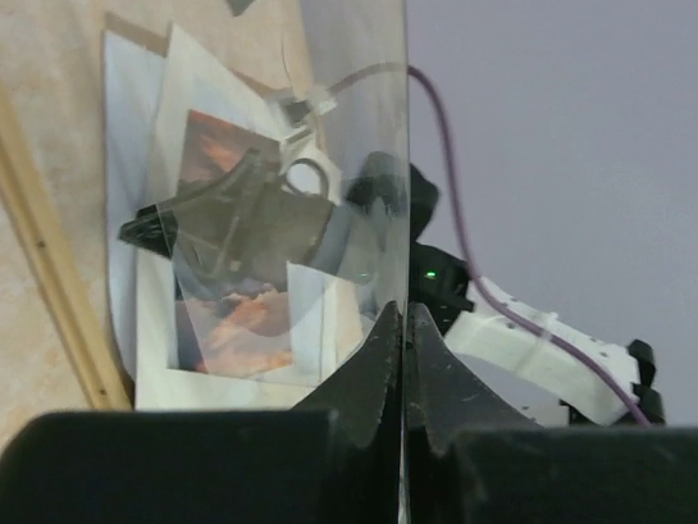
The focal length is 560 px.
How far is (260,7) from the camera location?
0.718 metres

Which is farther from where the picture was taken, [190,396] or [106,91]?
[190,396]

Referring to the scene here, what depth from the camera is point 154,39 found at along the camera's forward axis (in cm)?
54.7

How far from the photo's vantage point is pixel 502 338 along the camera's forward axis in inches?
18.71

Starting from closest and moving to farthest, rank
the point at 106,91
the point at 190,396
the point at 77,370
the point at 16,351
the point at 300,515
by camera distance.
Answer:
the point at 300,515, the point at 16,351, the point at 77,370, the point at 106,91, the point at 190,396

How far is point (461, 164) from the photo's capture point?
0.852 m

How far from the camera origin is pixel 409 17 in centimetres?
81.6

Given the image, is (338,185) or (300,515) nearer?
(300,515)

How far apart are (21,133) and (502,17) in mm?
627

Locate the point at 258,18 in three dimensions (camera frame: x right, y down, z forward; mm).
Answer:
(-115, -312, 713)

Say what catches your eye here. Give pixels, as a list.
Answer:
- clear flat pane (360, 91)

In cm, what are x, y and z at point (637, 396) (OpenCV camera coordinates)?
(25.3, 11.9, 46.5)

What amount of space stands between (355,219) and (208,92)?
26.3 cm

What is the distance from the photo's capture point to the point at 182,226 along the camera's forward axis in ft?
1.467

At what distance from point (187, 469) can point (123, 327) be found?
1.627 ft

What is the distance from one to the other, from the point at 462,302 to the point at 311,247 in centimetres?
13.8

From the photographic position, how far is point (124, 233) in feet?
1.458

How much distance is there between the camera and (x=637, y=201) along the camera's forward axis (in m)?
0.763
